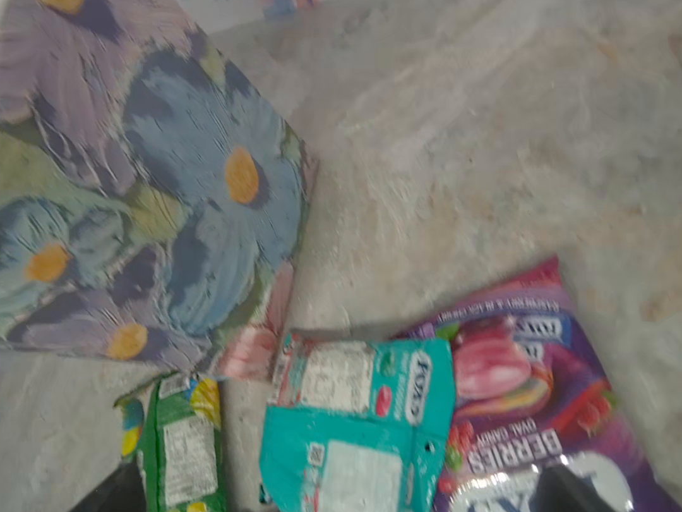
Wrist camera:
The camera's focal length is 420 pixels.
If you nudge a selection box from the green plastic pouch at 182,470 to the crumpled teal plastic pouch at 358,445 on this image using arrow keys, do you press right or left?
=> Right
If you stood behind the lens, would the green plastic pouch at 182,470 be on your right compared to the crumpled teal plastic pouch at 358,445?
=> No
